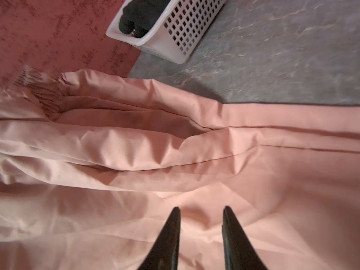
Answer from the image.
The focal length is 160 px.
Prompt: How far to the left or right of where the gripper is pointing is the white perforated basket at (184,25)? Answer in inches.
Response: 1.0 in to the left

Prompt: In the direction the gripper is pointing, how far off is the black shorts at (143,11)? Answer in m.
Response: 0.330 m

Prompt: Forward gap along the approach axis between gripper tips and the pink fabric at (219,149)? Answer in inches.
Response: 3.9 in

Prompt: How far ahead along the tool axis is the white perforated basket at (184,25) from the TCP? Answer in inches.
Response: 11.3 in

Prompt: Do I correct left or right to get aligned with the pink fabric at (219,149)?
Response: Right

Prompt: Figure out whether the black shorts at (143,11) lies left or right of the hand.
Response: Left

